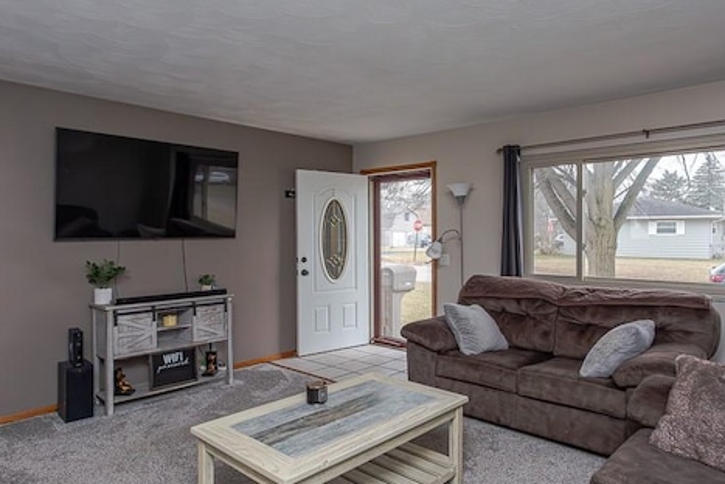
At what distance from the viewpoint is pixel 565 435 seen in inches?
119

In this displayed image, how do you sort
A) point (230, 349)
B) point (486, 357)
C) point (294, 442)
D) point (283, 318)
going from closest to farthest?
point (294, 442) < point (486, 357) < point (230, 349) < point (283, 318)

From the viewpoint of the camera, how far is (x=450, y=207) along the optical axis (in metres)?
5.27

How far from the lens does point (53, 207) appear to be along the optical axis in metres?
3.82

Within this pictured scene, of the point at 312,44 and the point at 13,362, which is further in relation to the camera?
the point at 13,362

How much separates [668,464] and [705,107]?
2842mm

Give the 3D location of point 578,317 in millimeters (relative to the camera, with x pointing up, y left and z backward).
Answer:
(-539, -1542, -3584)

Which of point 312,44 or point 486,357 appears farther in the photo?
point 486,357

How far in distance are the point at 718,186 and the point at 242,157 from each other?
4.03 meters

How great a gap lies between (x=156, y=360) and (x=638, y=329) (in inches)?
137

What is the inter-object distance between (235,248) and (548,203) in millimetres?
2975

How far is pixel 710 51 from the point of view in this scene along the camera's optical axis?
2.99 meters

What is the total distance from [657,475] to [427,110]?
11.0ft

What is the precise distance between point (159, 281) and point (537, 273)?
11.0 feet

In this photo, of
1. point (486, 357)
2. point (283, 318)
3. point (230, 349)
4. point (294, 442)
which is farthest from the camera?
point (283, 318)

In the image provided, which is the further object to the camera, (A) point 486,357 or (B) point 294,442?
(A) point 486,357

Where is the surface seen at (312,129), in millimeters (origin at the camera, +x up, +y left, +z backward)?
(1144, 503, -5233)

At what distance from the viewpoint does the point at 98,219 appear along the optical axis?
13.2 ft

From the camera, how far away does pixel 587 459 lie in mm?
2877

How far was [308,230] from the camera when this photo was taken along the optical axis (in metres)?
5.43

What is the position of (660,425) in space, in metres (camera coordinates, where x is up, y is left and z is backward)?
(-0.76, -1.24, -2.07)

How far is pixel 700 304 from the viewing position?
3.17 m

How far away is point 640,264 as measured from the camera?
13.3ft
